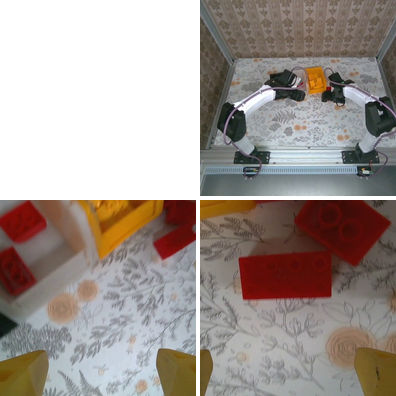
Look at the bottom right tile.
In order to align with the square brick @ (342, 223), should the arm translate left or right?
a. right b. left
a.

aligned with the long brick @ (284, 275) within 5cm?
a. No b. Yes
b.

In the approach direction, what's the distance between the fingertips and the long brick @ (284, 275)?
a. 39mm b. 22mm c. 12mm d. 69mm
a.

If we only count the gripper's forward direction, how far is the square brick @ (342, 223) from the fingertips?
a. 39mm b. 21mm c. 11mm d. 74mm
a.

